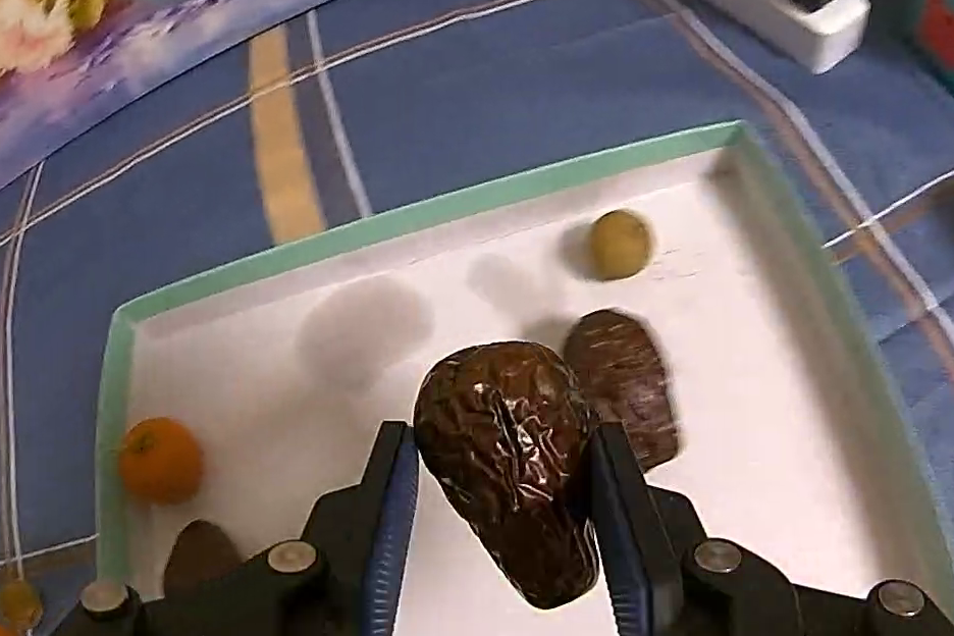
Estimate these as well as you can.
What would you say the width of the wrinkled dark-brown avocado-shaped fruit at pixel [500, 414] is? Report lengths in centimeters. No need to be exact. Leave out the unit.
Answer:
3
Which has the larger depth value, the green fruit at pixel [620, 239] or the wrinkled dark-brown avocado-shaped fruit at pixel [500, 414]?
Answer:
green fruit
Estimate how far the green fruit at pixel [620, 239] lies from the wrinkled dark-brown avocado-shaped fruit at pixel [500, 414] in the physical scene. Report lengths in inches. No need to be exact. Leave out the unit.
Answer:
5
